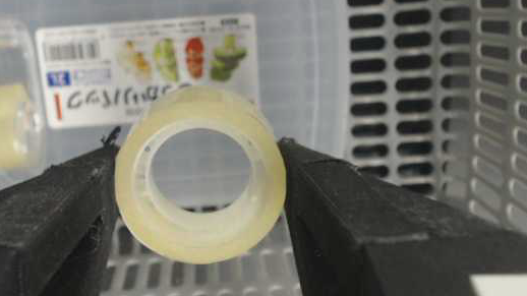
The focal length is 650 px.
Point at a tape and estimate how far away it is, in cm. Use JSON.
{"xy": [187, 236], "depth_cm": 16.3}
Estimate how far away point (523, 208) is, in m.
0.360
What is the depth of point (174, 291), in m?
0.376
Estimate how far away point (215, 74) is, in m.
0.343
